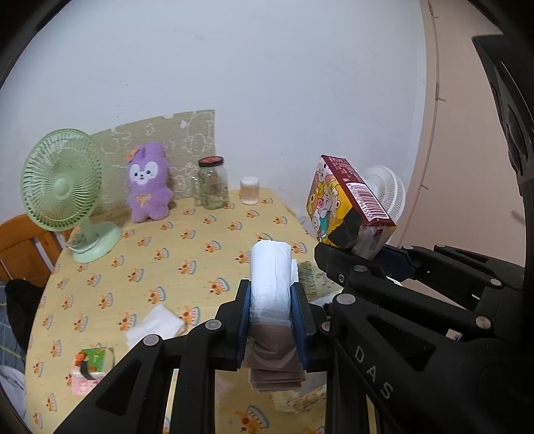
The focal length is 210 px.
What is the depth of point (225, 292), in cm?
34.0
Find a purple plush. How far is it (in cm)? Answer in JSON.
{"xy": [149, 198], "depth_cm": 48.7}
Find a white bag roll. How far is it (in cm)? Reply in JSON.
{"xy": [271, 280], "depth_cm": 11.2}
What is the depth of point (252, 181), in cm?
58.1
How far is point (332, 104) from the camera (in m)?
0.629
